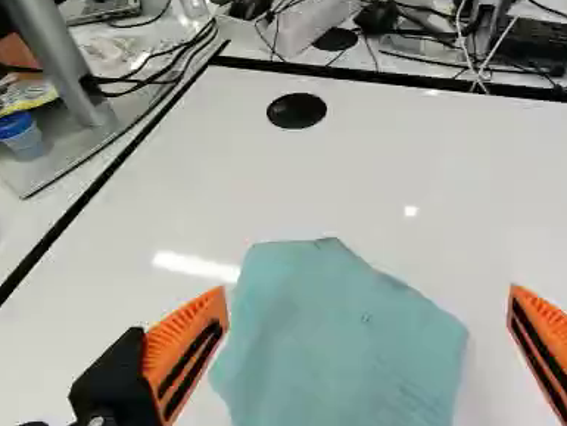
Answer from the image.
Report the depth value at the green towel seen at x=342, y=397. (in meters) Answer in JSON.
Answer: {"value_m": 0.259}
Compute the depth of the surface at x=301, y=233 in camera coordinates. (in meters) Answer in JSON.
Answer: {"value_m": 0.379}
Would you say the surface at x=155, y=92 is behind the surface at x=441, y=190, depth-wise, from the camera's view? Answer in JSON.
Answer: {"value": true}
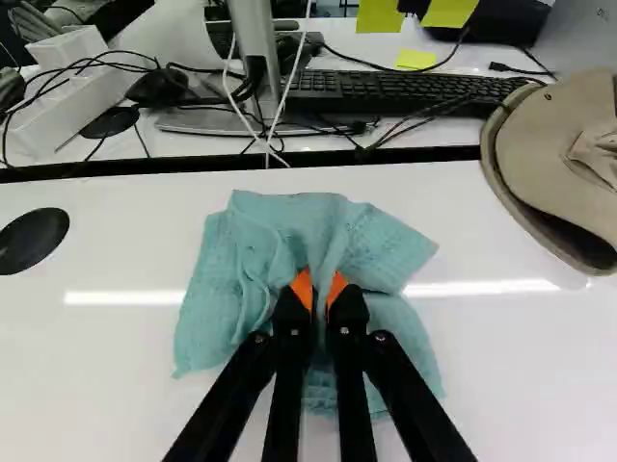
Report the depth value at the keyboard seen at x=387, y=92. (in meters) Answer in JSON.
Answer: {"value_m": 0.340}
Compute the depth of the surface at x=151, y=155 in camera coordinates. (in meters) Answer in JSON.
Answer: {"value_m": 0.312}
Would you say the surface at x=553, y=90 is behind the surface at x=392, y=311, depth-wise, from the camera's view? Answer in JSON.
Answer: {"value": true}
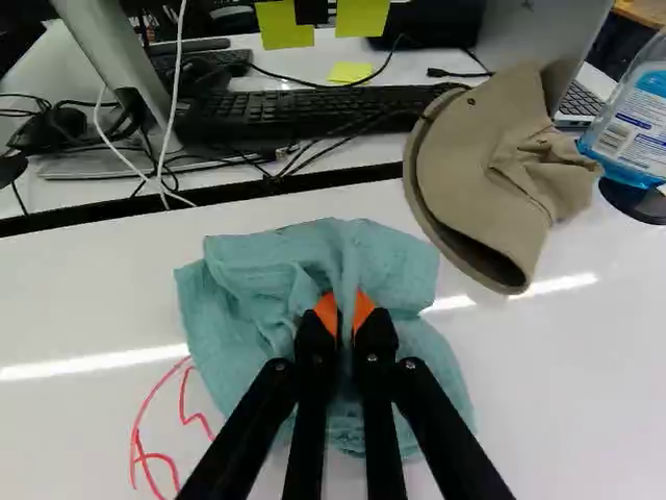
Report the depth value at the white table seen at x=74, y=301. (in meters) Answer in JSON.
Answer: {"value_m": 0.218}
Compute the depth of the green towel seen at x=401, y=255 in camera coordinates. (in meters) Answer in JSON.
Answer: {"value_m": 0.204}
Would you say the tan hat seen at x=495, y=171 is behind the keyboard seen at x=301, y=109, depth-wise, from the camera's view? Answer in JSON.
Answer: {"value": false}
